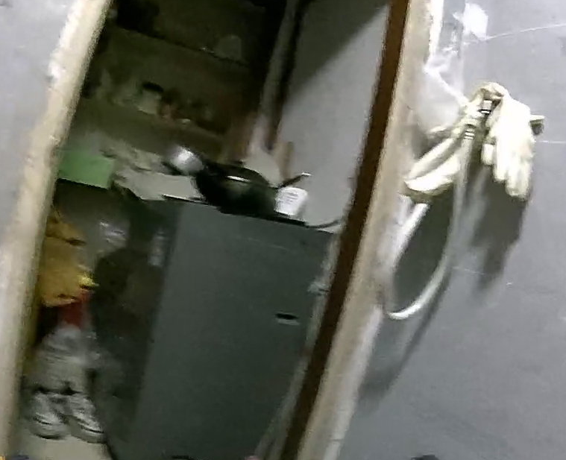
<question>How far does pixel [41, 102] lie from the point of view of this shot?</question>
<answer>Roughly 67 centimetres from the viewpoint.</answer>
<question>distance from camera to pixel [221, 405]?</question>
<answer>I'd say 125 centimetres.</answer>
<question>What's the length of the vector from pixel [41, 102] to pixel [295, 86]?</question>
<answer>approx 145 centimetres</answer>
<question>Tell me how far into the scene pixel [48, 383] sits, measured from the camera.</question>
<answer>Approximately 143 centimetres.</answer>
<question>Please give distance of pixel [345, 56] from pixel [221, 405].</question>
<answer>Close to 133 centimetres.</answer>
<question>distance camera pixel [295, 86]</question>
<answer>Approximately 199 centimetres.</answer>
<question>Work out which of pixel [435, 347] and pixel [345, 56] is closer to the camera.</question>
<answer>Pixel [435, 347] sits closer.</answer>
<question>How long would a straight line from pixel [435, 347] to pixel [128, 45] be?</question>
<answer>Approximately 181 centimetres.</answer>
